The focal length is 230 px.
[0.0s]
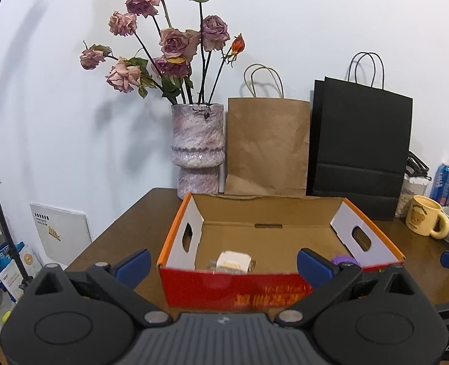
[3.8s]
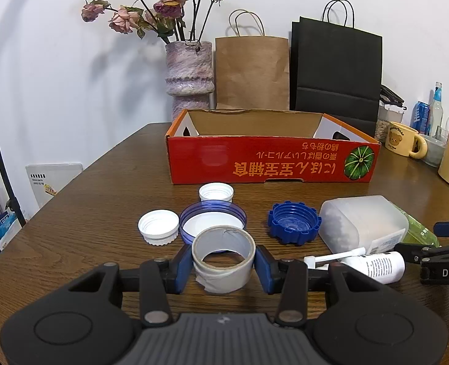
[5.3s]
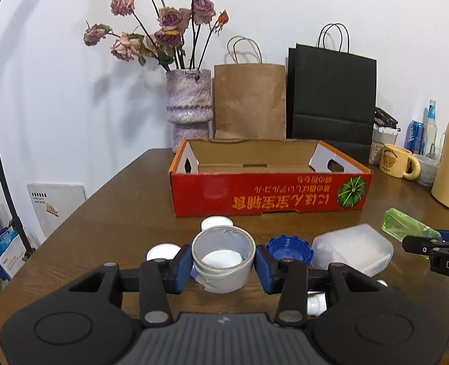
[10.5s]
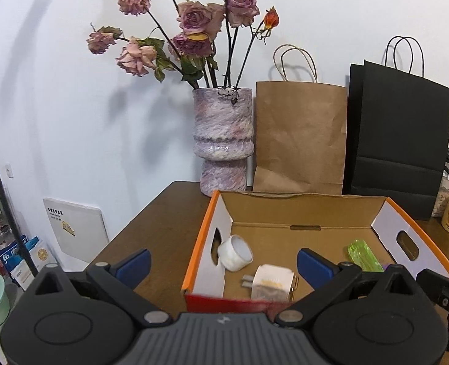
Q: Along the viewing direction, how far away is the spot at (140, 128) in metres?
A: 0.624 m.
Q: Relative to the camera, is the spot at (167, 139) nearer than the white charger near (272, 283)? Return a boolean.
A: False
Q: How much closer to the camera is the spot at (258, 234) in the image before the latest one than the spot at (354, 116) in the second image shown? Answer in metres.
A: 0.246 m.
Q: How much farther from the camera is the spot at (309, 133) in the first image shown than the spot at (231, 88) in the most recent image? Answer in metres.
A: 0.146 m.
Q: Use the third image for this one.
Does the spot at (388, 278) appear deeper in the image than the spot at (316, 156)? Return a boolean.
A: False
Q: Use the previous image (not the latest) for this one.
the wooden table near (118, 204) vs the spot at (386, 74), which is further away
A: The spot at (386, 74).
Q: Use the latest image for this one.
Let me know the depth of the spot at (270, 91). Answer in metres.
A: 0.474 m.
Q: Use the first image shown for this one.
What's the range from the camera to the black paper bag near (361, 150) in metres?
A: 0.466 m.
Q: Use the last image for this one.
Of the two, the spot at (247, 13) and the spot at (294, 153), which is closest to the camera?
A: The spot at (247, 13).
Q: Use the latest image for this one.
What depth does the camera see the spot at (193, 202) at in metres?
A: 0.508 m.
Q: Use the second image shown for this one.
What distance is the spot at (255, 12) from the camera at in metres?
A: 0.543 m.
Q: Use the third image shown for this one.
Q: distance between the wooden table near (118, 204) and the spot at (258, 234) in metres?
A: 0.248 m.
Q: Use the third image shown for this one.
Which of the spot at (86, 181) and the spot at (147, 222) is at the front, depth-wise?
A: The spot at (147, 222).
